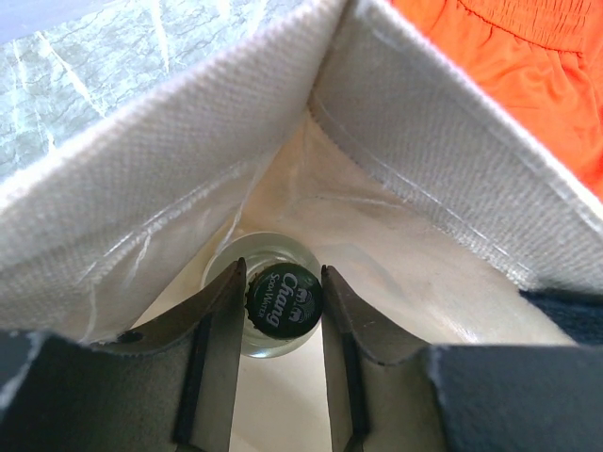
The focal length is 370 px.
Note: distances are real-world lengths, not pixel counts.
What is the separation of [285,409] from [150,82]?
27.9 cm

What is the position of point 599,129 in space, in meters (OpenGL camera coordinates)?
(0.303, 0.100, -0.369)

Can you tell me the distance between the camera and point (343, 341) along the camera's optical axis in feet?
0.255

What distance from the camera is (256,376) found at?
28.4cm

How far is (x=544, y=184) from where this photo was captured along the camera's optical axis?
0.055 meters

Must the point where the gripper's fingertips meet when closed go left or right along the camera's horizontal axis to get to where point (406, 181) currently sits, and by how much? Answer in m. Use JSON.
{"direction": "right", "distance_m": 0.027}

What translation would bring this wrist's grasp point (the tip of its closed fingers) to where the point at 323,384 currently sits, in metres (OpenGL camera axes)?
(0.025, -0.108, -0.147)

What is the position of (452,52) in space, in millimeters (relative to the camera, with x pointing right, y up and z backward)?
(132, 152, -316)

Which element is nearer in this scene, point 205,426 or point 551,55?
point 205,426

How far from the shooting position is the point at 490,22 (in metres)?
0.343

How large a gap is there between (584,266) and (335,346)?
5.3 cm

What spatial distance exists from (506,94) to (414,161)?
1.139 feet

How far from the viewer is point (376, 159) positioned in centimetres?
7.4

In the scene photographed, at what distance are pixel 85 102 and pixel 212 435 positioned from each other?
0.276 metres

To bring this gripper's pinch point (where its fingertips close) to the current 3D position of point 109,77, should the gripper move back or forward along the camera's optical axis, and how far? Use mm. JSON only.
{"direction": "forward", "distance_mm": 134}

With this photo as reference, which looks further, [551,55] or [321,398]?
[551,55]

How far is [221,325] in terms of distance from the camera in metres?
0.099

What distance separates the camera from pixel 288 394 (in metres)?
0.289

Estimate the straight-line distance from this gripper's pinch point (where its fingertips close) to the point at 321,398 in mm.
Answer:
190

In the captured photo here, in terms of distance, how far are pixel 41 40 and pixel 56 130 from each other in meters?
0.070

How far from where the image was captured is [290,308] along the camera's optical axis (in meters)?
0.130

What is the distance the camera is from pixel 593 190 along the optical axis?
350 millimetres

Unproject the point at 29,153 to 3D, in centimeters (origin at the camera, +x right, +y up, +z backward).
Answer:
(-19.5, 5.4, -26.3)

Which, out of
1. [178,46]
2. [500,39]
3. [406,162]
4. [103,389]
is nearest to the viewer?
[103,389]

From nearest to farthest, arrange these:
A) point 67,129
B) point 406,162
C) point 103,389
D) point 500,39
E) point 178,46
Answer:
point 103,389
point 406,162
point 67,129
point 178,46
point 500,39

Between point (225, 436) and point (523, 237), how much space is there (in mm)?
96

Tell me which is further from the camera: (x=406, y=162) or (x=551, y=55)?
(x=551, y=55)
